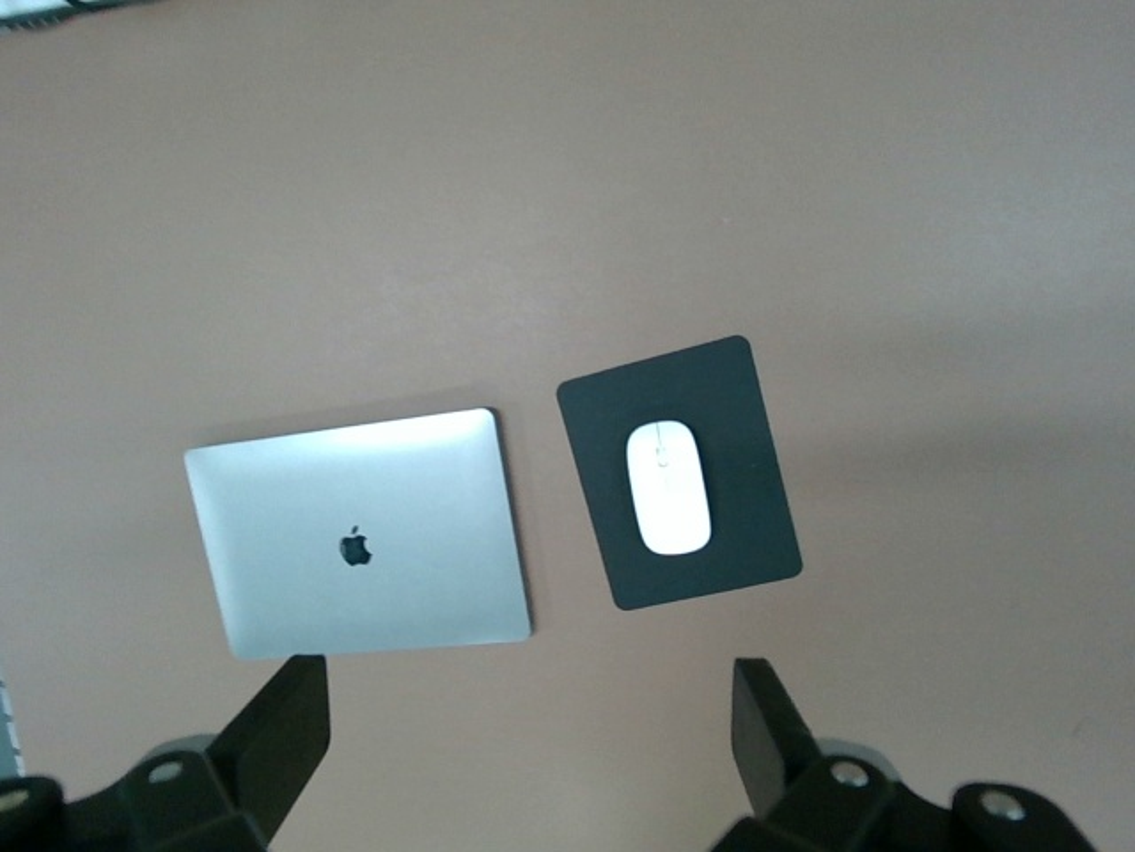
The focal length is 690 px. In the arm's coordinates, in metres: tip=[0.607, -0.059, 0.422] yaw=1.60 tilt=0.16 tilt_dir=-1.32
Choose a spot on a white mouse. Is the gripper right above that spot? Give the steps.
White mouse: pixel (664, 465)
Spot straight below the gripper: (640, 447)
Error right in the image ≈ 0.020 m
Error up in the image ≈ -0.015 m
Image right, in the arm's axes = (cos(yaw), sin(yaw)) = (cos(1.60), sin(1.60)) = (-0.029, 1.000)
Image up, in the arm's axes = (-sin(yaw), cos(yaw)) = (-1.000, -0.029)
Move = error right × image right + error up × image up = 0.020 × (-0.029, 1.000) + (-0.015) × (-1.000, -0.029) = (0.014, 0.020) m
Target = tip + move = (0.607, -0.059) + (0.014, 0.020) = (0.621, -0.039) m
Length of the move = √(0.014² + 0.020²) = 0.024 m
Lined up (within 0.02 m)? 0.024 ≥ 0.02, so no
